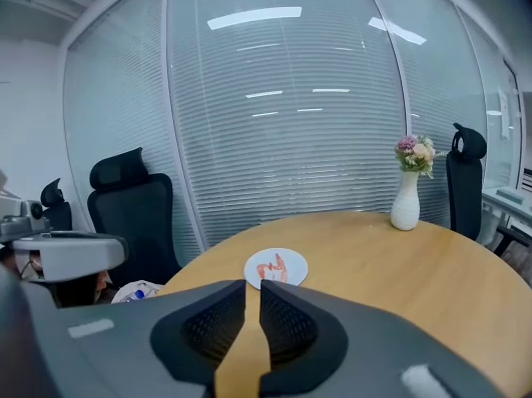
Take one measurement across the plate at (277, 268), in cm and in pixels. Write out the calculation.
Physical size ≈ 15.5 cm
Opposite edges: (243, 271), (307, 264)
Size in the image = √((307 - 243)² + (271 - 264)²) = 64 px
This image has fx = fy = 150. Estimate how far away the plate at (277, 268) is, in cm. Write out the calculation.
Distance from the camera = focal length · physical size / size in the image = 150 · 15.5 / 64 = 36.3 cm
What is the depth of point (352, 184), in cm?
60.6
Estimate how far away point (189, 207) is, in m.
0.71
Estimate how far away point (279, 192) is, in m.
0.66
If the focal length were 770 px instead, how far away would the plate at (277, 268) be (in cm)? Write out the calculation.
Distance from the camera = focal length · physical size / size in the image = 770 · 15.5 / 64 = 186.5 cm
